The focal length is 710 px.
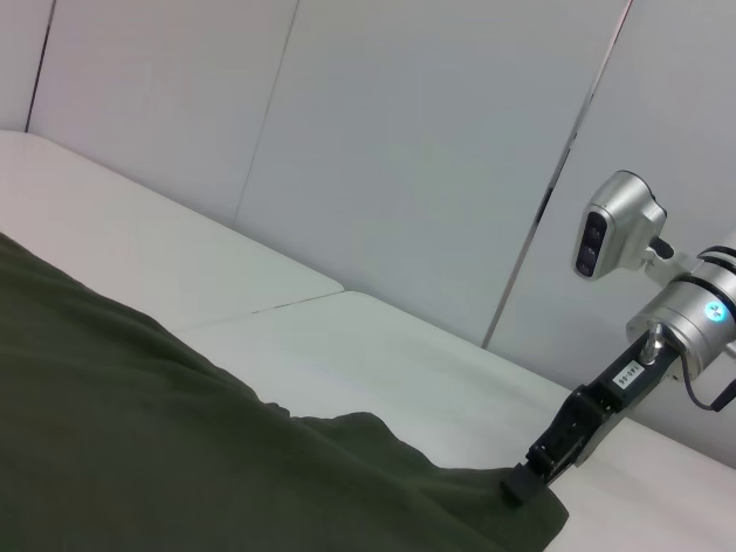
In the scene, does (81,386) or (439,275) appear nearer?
(81,386)

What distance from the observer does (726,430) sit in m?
0.720

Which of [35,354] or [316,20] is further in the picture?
[316,20]

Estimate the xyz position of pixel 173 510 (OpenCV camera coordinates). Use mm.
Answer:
(-98, 118, 360)

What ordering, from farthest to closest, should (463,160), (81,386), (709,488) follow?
(463,160) → (709,488) → (81,386)

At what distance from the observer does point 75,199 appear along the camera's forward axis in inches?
31.90

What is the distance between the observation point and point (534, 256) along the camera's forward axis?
770mm

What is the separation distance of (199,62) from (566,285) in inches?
20.92

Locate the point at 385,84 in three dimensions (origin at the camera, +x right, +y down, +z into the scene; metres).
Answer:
(0.020, -0.218, 0.814)

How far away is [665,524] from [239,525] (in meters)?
0.345

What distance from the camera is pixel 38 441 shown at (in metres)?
0.376

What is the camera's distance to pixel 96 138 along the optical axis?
3.249ft

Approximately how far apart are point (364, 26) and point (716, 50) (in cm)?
36.5

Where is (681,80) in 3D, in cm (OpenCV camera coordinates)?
(30.0, -18.8, 69.5)

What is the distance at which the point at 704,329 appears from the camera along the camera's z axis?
1.703ft

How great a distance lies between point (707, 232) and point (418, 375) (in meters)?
0.314

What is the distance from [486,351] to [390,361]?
0.571 feet

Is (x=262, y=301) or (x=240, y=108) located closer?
(x=262, y=301)

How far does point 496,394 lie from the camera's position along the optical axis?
2.249ft

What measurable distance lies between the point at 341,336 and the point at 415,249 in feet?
0.591

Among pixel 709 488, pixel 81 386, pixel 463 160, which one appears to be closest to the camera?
pixel 81 386

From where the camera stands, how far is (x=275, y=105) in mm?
876

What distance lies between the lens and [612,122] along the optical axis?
723 millimetres
